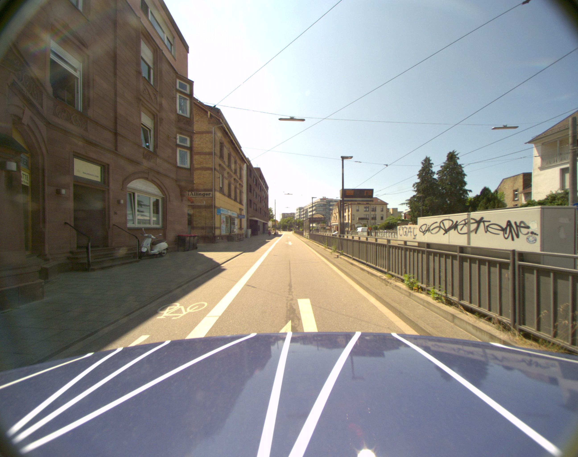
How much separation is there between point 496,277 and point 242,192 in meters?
31.9

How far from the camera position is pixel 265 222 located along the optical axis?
6475 centimetres

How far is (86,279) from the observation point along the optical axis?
20.3ft

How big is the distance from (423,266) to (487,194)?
4615 cm

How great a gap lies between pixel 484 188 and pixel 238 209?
43.4 meters

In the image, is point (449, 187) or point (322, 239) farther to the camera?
point (449, 187)

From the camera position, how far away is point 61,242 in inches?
252

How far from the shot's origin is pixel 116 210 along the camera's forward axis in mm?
8484

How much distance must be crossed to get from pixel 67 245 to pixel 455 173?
52456 mm

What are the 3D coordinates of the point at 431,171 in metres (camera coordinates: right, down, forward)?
(28.22, -11.88, 40.57)

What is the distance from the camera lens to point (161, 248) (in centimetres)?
989

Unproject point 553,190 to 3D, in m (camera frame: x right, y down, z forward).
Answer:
(24.47, -3.70, 18.87)

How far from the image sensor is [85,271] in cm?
649

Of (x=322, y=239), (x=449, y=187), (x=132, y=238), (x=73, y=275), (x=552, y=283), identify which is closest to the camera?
(x=552, y=283)

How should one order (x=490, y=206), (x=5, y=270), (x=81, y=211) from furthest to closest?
(x=490, y=206), (x=81, y=211), (x=5, y=270)

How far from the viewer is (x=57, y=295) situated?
4829mm

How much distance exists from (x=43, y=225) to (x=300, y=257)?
9.57 metres

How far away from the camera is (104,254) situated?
7.82 m

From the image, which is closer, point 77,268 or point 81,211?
point 77,268

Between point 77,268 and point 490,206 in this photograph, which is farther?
point 490,206

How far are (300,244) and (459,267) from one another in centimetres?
1716

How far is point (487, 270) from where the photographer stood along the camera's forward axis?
101 inches

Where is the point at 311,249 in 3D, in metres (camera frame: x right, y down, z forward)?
(1.60, 1.41, 15.45)
